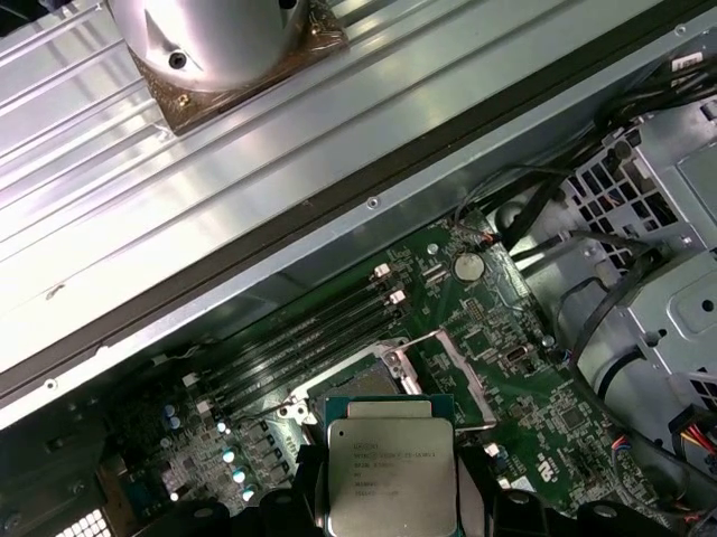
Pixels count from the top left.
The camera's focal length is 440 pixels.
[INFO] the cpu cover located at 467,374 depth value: 30.2 cm
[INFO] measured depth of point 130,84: 35.0 cm
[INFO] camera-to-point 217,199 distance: 33.5 cm
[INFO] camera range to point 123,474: 29.1 cm
